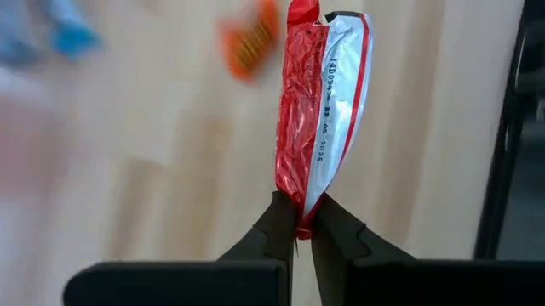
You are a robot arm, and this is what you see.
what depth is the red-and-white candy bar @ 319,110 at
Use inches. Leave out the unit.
3.5
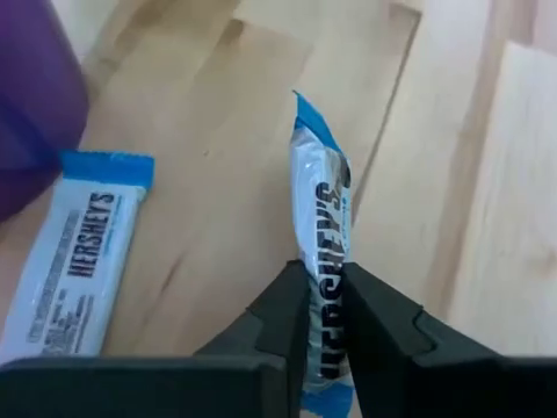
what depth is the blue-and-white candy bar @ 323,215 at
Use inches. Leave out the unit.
4.1
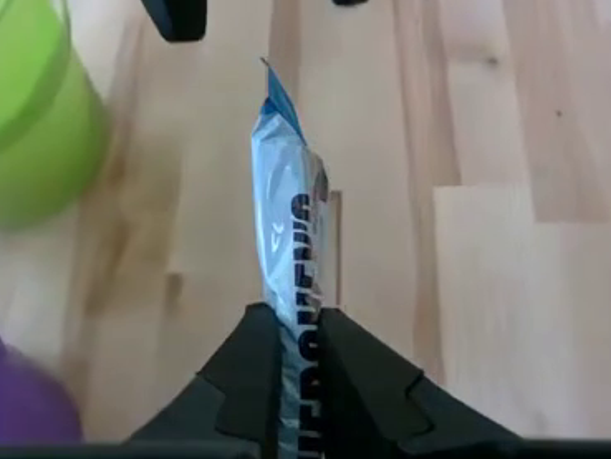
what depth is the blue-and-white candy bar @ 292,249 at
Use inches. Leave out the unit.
4.0
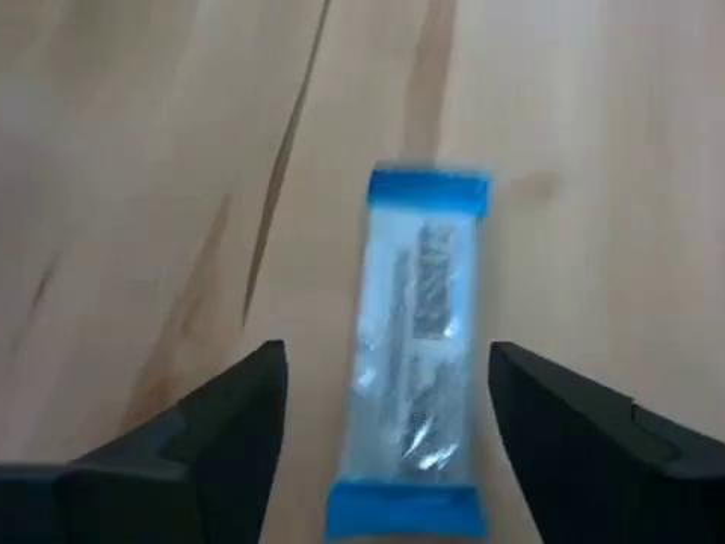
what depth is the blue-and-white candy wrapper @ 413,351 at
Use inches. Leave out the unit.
5.0
